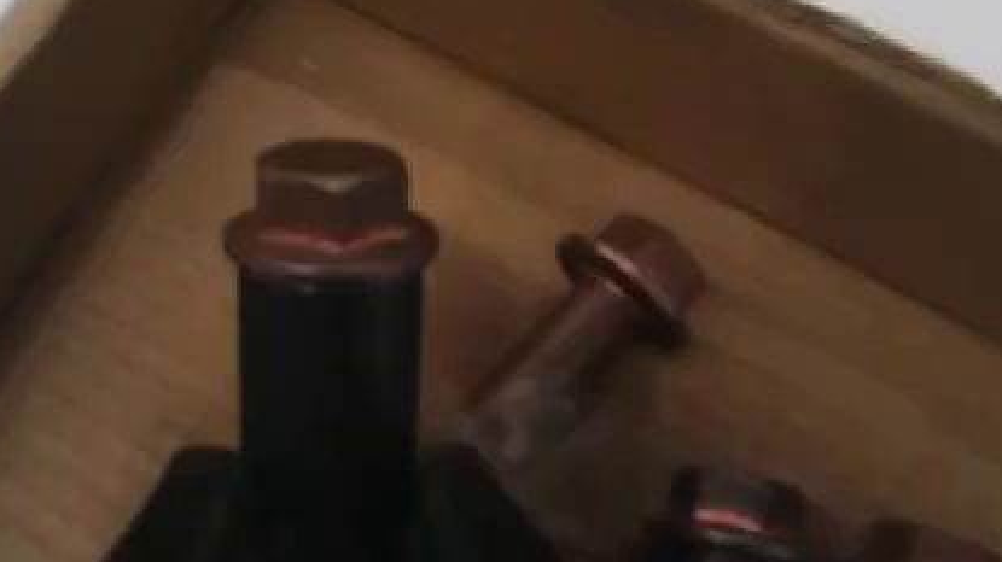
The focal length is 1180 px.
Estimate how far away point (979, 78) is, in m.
0.186
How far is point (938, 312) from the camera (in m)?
0.168
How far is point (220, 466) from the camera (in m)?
0.110
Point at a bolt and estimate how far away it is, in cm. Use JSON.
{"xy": [638, 281], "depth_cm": 15.9}
